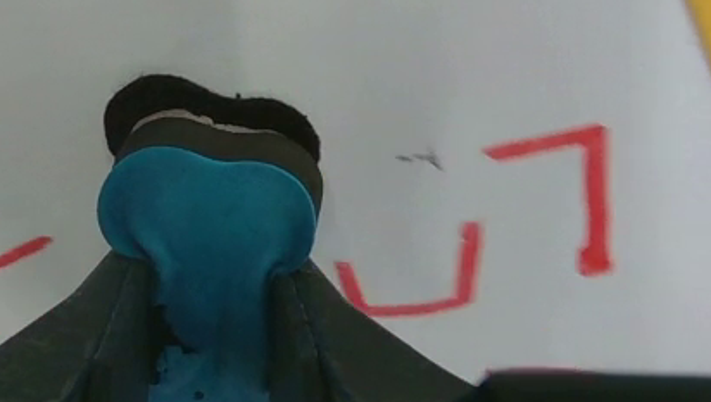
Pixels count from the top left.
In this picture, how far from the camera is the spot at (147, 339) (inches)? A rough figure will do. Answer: 5 inches.
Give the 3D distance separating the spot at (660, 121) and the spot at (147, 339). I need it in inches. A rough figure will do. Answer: 4 inches.
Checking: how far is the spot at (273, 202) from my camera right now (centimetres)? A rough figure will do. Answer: 12 centimetres.
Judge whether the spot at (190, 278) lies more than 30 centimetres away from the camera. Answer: No.
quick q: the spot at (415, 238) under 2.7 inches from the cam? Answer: No.
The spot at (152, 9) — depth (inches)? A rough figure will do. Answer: 5 inches.
